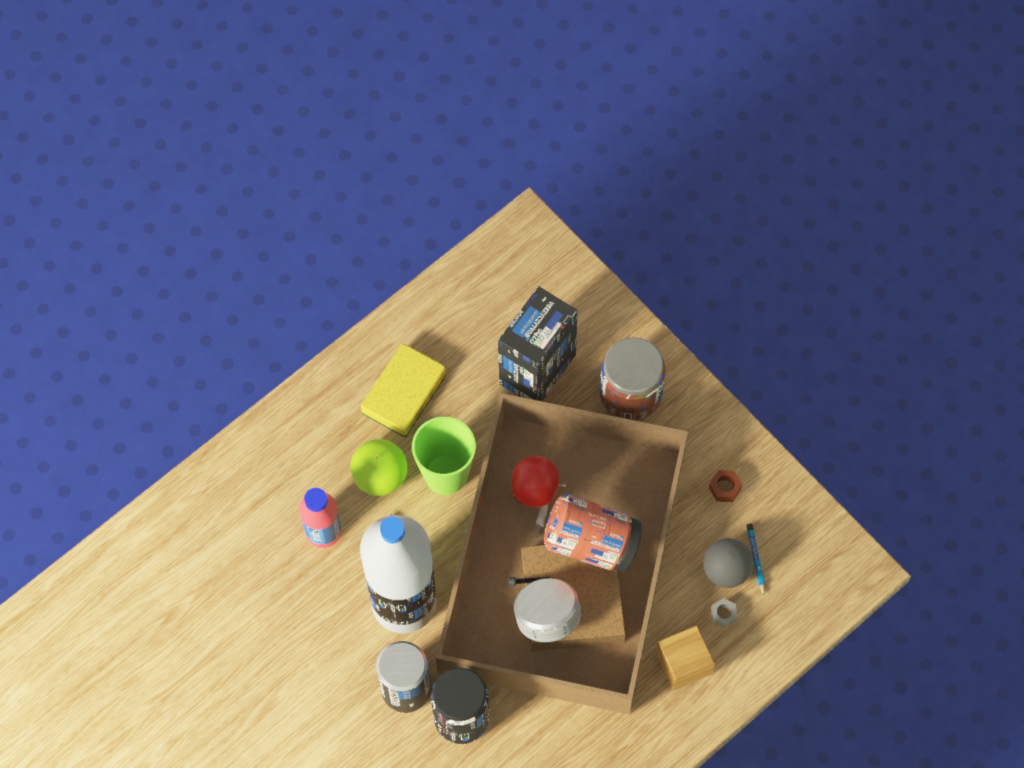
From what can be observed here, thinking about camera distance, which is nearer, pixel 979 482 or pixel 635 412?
pixel 635 412

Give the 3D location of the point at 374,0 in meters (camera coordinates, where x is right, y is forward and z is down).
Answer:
(-0.253, 4.486, -0.706)

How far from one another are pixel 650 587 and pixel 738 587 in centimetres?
11.9

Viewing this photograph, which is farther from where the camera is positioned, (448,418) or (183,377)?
(183,377)

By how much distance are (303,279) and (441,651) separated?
1257 mm

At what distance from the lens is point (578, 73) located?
4.426 metres

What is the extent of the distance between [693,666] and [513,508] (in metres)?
0.338

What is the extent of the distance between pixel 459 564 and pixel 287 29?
1570 millimetres

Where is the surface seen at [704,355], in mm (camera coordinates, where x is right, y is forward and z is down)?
(333, 4217, -49)

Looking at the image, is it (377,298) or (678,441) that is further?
(377,298)

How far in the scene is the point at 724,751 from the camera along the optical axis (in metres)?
3.957

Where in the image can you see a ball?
(728, 563)

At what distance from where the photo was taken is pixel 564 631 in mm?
3164

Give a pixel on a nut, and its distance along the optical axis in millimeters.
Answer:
(727,605), 3256 millimeters

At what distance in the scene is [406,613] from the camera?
10.415 feet

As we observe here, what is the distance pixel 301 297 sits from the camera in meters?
4.264

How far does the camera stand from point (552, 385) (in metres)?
3.381

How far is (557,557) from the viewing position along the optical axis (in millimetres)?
3250

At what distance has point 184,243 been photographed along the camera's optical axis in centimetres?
430.4
